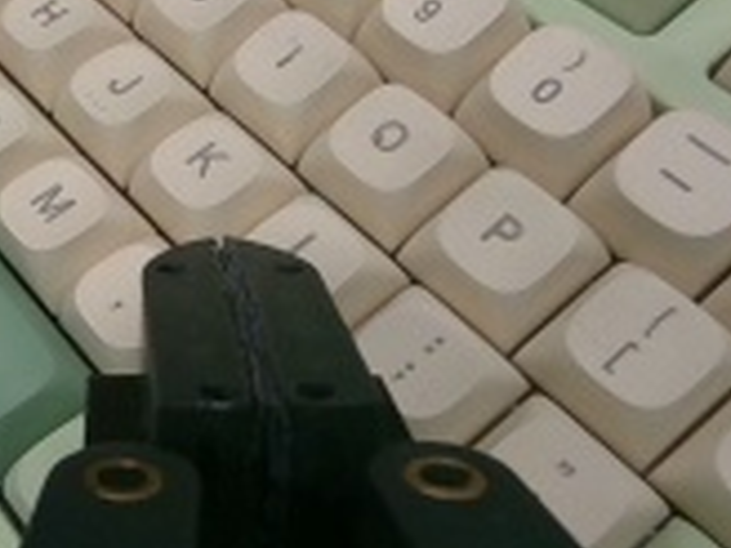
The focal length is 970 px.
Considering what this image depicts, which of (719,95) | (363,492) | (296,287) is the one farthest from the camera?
(719,95)

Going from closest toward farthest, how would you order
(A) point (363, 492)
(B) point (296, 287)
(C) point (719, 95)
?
1. (A) point (363, 492)
2. (B) point (296, 287)
3. (C) point (719, 95)

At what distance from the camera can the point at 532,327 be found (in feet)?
0.383

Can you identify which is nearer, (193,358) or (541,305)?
(193,358)

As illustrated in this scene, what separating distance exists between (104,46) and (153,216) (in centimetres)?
2.9

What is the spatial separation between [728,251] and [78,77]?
0.084m

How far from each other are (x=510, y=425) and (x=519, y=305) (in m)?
0.014

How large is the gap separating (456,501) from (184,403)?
2.0 cm

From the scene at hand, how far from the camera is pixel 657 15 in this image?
0.138 m

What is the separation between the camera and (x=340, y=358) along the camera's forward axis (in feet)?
0.254

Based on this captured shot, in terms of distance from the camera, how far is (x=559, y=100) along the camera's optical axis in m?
0.126

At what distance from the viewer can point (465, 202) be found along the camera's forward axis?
122mm

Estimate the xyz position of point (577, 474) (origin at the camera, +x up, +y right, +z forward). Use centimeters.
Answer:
(-2.1, 2.1, 10.7)

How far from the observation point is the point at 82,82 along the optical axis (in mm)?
132

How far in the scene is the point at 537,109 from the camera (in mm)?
126

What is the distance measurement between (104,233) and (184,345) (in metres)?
0.049

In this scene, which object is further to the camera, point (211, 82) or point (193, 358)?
point (211, 82)

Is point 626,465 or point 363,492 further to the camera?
point 626,465

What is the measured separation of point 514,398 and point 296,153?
4.3 cm

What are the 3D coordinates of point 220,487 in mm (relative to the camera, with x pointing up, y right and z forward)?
(-16, -11, 72)

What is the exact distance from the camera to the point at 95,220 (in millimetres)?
121

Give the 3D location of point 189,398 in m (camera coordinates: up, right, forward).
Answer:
(-0.009, -0.013, 0.071)

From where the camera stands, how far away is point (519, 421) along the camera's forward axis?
11.0 centimetres
